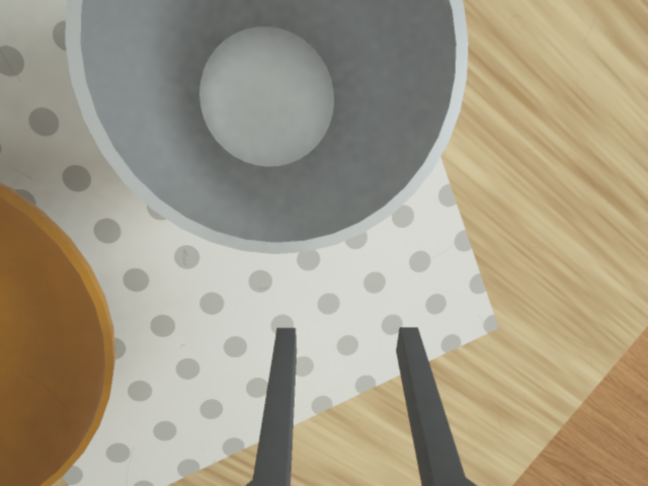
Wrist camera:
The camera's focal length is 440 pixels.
distance from camera to the cup at 269,109? Tell me briefly.
Somewhere near 19.2 centimetres.
For this image, determine the depth of the point at 355,446. Answer in a sentence.
Its depth is about 24.4 centimetres.
How far does the camera sit from the point at 114,87? Tell me briefly.
Looks like 10.9 centimetres.
How far away does the point at 644,402 sit from the point where this was shot? Tell me briefly.
Depth: 130.2 centimetres.
what is distance between the point at 21,150 and the cup at 269,109
Tell me briefly.
approx 10.5 centimetres
